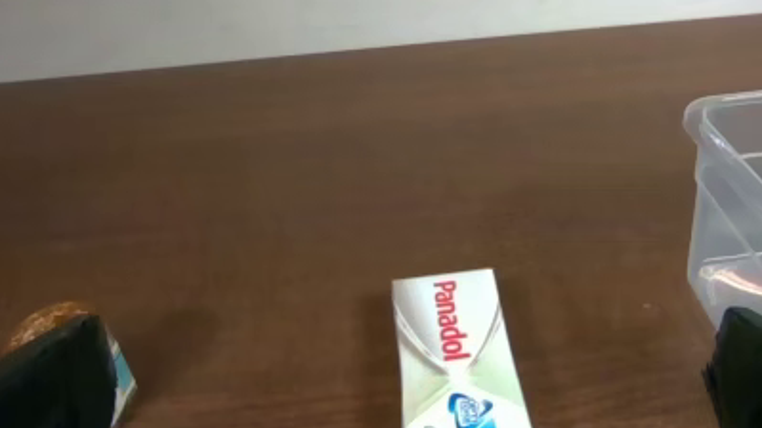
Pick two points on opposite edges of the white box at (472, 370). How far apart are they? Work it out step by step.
Actual size ≈ 4.6 cm
Edges: (402, 375), (514, 368)
Size in the image = √((514 − 402)² + (375 − 368)²) = 112 px
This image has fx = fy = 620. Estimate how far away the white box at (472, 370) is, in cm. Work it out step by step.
Distance = focal length × actual size / size in the image = 620 × 4.6 / 112 = 25.5 cm
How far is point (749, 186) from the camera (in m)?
0.24
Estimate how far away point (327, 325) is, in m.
0.32
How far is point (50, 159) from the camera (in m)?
0.47
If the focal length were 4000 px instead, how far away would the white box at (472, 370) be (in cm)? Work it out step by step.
Distance = focal length × actual size / size in the image = 4000 × 4.6 / 112 = 164.3 cm
